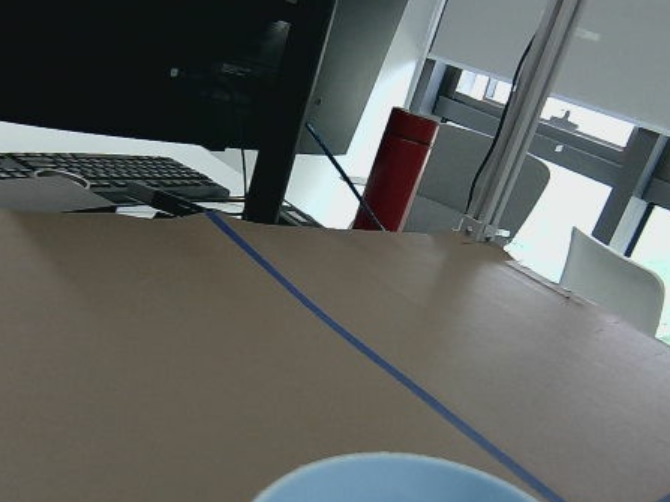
Along the camera's viewing axis, the spot at pixel column 655, row 68 is 1.923 m out.
Of the spot at pixel column 237, row 12 and the spot at pixel column 242, row 342, nearest the camera position is the spot at pixel column 242, row 342.
When the spot at pixel column 565, row 466 and the spot at pixel column 224, row 273 are compared by camera distance, the farther is the spot at pixel column 224, row 273.
